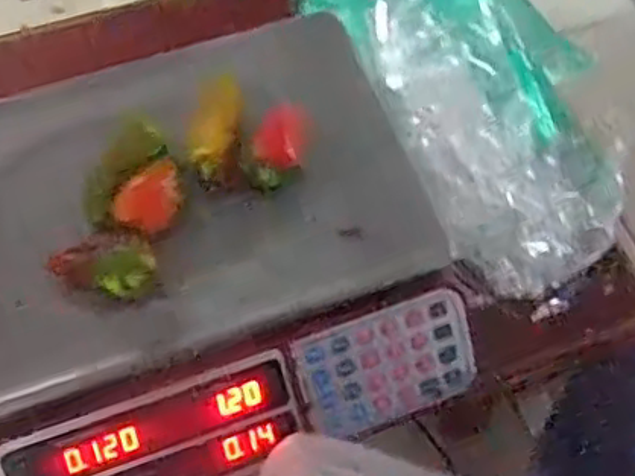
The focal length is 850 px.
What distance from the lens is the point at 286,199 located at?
1.911 ft

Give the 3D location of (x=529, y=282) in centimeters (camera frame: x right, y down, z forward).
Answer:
(16.4, 3.5, 66.4)

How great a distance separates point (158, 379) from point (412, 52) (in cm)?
31.5

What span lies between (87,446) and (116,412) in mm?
29

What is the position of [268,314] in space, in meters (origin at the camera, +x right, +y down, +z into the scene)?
(-0.034, 0.052, 0.574)

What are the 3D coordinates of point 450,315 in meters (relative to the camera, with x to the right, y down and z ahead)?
(0.094, 0.056, 0.605)

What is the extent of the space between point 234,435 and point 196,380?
4.7cm

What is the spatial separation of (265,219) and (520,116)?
0.230 metres

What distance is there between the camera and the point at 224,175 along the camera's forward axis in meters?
0.582

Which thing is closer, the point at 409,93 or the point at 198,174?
the point at 198,174

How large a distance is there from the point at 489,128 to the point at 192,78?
223 mm

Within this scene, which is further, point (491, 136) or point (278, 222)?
point (491, 136)

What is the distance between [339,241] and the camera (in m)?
0.586

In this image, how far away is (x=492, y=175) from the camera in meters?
0.642

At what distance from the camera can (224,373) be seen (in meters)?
0.571

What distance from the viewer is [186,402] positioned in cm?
56.6

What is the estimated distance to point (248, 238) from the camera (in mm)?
579

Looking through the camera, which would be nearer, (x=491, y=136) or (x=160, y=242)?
(x=160, y=242)

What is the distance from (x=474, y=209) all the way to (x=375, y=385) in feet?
0.507

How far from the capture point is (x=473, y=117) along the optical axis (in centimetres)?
64.7

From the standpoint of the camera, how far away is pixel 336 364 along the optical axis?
23.04 inches
